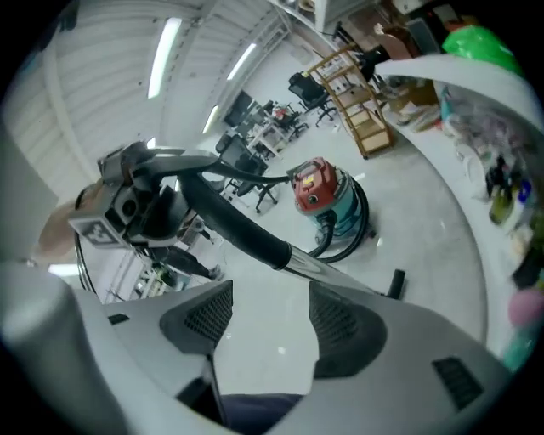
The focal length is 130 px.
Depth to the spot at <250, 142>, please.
276cm
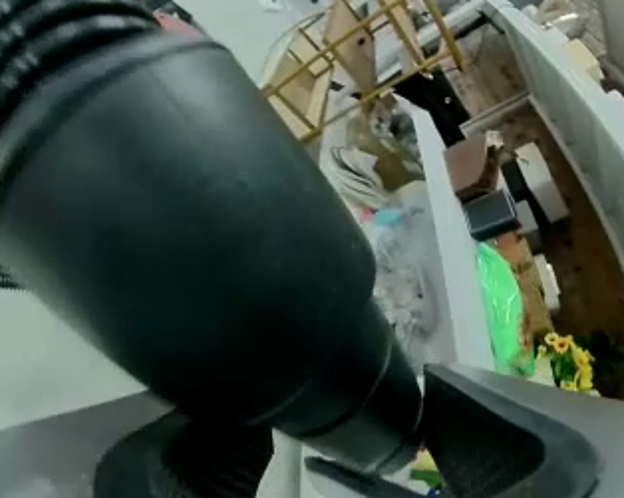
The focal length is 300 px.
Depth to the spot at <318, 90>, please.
143cm
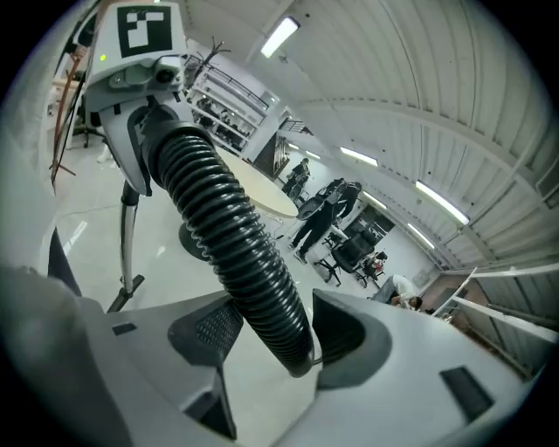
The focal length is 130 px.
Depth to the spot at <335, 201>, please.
168cm
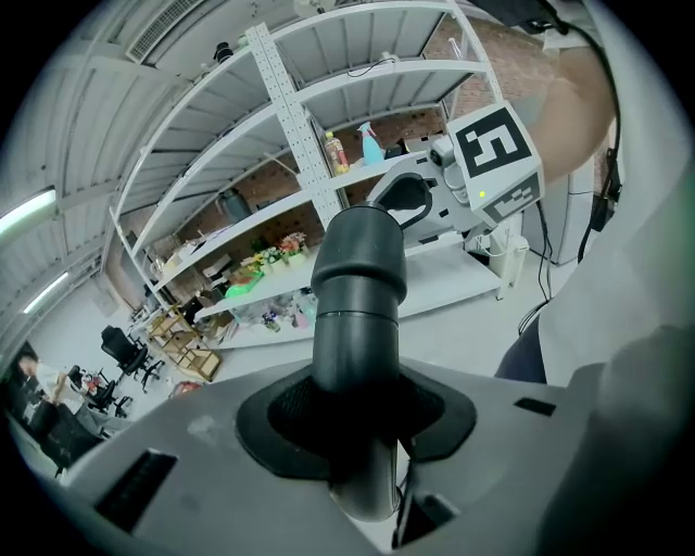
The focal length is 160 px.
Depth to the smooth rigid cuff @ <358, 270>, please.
9cm
